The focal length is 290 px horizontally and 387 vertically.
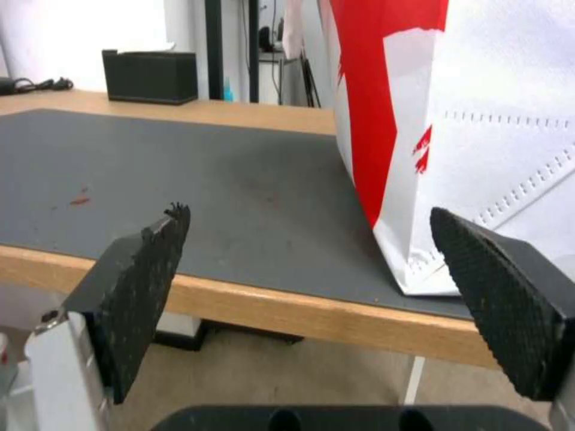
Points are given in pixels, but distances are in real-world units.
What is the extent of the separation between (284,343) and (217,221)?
3.269 feet

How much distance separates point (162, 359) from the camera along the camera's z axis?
1149 mm

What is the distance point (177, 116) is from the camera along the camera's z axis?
25.91 inches

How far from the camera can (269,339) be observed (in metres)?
1.233

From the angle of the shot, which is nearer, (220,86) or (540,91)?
(540,91)

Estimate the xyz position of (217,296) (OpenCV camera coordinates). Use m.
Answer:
(-0.060, 0.050, 0.242)

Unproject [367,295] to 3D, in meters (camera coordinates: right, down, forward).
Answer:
(0.065, 0.049, 0.239)

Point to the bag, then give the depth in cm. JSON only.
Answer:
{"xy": [478, 120], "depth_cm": 19.5}

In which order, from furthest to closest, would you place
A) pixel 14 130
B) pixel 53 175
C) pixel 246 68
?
pixel 246 68 > pixel 14 130 > pixel 53 175

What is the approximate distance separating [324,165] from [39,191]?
1.216 feet

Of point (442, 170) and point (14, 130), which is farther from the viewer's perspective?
point (14, 130)

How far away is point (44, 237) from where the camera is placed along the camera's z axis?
0.273 metres

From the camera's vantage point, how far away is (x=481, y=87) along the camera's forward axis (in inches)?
7.44

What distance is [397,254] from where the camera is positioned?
0.240 m

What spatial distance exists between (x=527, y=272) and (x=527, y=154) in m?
0.157

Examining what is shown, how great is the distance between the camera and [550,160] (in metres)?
0.198

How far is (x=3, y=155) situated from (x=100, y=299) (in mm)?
508

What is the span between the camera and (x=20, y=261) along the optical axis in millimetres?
261
